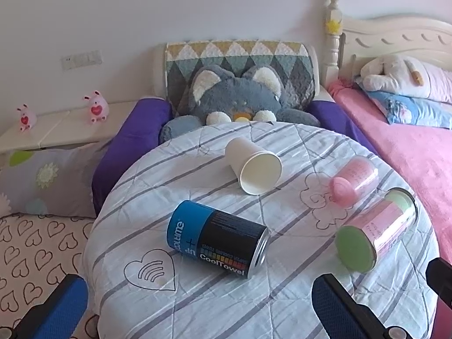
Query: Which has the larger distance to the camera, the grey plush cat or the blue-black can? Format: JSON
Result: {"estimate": "grey plush cat"}
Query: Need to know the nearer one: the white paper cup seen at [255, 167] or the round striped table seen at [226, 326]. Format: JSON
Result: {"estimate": "round striped table"}
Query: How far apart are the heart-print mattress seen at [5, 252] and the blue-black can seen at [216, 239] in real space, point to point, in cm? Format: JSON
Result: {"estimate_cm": 106.4}
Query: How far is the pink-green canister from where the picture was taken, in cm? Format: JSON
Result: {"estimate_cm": 27.5}
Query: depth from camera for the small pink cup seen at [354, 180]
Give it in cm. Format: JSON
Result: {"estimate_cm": 36.1}
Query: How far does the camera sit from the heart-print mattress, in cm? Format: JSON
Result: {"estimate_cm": 92.9}
